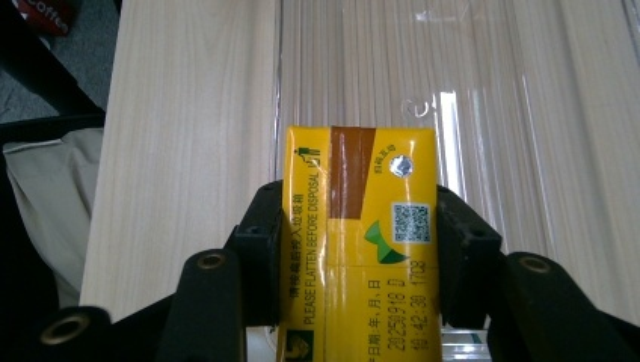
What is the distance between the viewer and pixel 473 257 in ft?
0.212

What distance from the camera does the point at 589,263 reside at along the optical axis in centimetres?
19.2

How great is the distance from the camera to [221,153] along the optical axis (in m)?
0.212

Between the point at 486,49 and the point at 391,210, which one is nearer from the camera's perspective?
the point at 391,210

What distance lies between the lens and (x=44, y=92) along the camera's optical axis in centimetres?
41.9

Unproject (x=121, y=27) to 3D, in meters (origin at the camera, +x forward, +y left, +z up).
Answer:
(0.237, 0.144, 0.112)

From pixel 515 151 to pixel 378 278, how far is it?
0.186m

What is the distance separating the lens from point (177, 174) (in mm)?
209

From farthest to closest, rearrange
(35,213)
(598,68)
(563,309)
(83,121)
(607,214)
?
(83,121) > (35,213) > (598,68) > (607,214) > (563,309)

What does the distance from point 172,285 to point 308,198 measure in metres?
0.157

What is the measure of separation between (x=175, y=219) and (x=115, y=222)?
38 mm

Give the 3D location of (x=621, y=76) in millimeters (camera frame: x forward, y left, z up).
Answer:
(223, -206, 72)

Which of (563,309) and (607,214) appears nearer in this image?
(563,309)

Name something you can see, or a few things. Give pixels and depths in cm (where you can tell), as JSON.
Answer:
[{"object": "yellow drink carton", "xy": [360, 227], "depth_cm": 7.0}, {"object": "clear plastic tray", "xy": [483, 97]}]

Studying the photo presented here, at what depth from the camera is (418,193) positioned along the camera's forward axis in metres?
0.072

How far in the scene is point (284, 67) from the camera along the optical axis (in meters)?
0.227

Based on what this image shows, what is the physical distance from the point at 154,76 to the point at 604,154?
303mm

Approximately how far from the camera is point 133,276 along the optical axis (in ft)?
0.637
